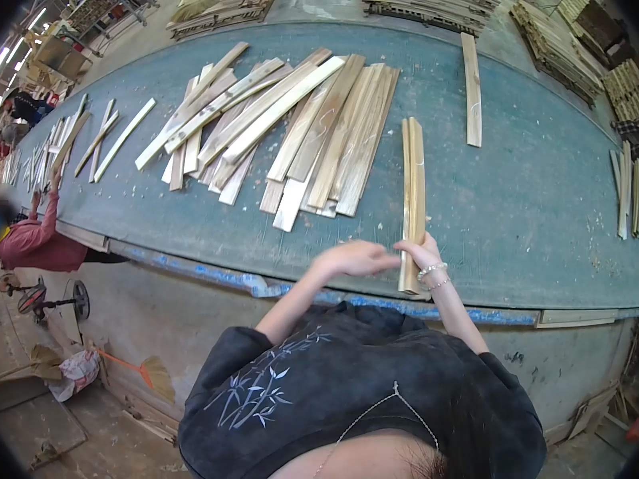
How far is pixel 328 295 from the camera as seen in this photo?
58.4cm

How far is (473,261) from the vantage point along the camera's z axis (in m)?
0.525

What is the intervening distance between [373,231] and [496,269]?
1.149 feet

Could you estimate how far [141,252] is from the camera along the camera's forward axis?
0.644 meters

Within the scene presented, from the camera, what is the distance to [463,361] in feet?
0.724

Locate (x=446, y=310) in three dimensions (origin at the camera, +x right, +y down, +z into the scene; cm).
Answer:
(20.6, 11.4, 34.7)

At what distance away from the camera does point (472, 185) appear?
54.3 cm

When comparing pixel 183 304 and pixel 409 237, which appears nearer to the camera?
pixel 409 237

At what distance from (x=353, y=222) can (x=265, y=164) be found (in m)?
0.268

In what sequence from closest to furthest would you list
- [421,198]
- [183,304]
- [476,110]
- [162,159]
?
[421,198] < [476,110] < [162,159] < [183,304]

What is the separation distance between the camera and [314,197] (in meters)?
0.549

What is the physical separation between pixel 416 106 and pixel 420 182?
269 mm

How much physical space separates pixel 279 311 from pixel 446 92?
71.8cm

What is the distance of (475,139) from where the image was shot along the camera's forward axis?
525mm

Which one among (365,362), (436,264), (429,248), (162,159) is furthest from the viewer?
(162,159)

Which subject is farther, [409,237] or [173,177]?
[173,177]

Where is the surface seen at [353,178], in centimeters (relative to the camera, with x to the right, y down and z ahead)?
(7.7, -13.8, 54.2)

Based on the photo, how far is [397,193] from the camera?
0.561 meters

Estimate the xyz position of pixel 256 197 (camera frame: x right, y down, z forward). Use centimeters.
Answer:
(-15.8, -10.6, 59.6)

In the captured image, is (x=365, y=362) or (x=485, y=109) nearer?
(x=365, y=362)

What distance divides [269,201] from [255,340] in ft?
1.153

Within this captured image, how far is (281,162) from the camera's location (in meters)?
0.560

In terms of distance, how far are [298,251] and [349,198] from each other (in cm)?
16.7
